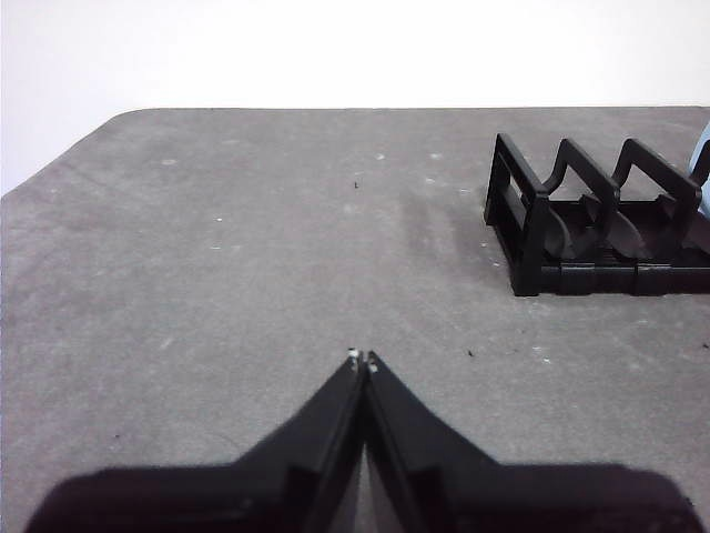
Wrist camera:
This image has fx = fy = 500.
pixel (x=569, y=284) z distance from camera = 35.3 cm
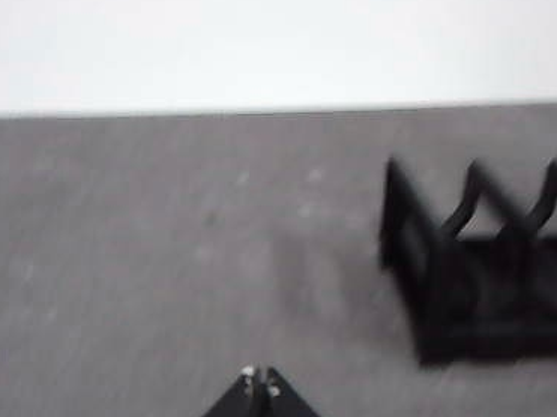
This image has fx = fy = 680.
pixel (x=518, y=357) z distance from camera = 37.2 cm
